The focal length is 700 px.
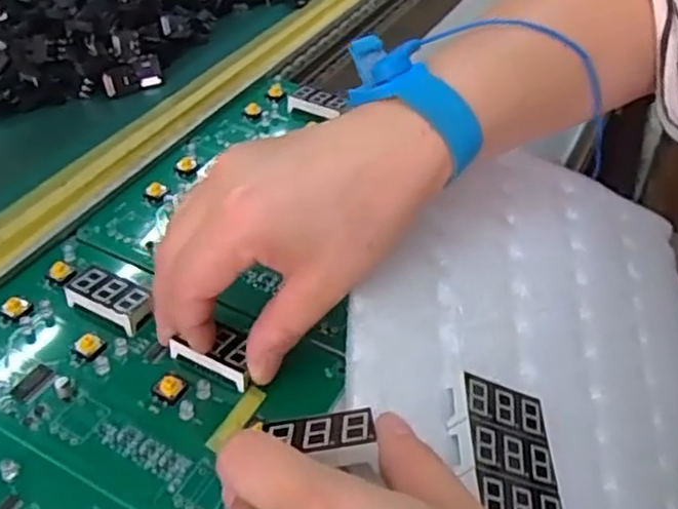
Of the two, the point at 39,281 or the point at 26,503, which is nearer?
the point at 26,503

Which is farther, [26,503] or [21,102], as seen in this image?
[21,102]

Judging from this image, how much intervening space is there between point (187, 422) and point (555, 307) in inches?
6.86

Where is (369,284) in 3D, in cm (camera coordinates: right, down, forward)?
(1.2, 1.2, 28.6)

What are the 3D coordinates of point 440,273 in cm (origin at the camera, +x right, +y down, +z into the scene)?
(4.5, 0.8, 31.0)

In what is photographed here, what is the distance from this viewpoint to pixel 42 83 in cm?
42.9

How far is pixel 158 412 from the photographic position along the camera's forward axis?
28.3 cm

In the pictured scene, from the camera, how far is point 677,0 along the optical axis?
1.053 feet

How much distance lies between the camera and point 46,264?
1.111 ft

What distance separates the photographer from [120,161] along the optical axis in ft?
1.29

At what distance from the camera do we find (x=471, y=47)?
31.0 centimetres

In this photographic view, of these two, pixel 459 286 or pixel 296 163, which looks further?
pixel 459 286

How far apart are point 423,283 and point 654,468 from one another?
12.8 centimetres

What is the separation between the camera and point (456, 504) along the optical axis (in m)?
0.19

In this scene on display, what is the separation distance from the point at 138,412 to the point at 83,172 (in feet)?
0.51

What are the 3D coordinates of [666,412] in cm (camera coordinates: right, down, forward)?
(15.1, 7.3, 33.1)

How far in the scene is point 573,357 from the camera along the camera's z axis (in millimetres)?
318

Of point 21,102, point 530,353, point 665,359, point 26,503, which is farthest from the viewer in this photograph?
point 21,102

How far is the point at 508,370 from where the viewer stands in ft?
0.96

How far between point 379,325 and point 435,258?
0.05 metres

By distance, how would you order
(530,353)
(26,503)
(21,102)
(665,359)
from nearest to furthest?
(26,503) < (530,353) < (665,359) < (21,102)

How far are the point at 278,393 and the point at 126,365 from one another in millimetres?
68

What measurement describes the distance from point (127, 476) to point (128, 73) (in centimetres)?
27.8
